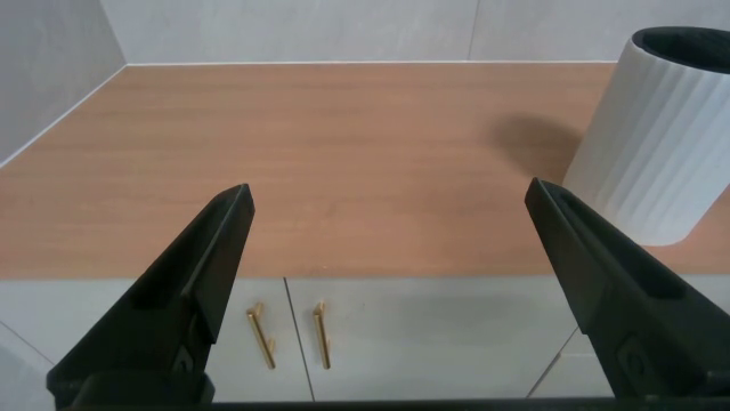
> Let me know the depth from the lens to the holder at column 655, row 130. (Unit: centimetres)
34.2 cm.
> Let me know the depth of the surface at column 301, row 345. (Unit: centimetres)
52.0 cm.
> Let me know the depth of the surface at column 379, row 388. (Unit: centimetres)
66.5 cm.
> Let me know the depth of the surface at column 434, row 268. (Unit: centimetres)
39.9 cm.
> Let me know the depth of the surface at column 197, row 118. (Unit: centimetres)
63.8 cm.
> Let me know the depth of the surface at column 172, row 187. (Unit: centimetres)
49.8 cm.
